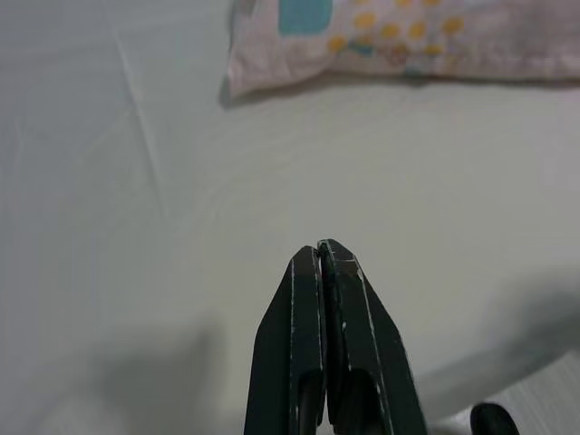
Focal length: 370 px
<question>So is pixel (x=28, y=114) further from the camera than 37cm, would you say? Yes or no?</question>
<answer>yes</answer>
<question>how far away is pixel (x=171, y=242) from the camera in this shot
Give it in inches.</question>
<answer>Depth: 14.1in.</answer>
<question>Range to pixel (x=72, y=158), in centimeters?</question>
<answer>43.8cm or so.</answer>
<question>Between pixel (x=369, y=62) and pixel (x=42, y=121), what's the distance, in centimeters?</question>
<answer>Roughly 42.1cm in a straight line.</answer>
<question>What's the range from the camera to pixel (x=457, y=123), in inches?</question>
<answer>13.7in or so.</answer>
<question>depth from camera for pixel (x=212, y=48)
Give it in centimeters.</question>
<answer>Its depth is about 46.8cm.</answer>
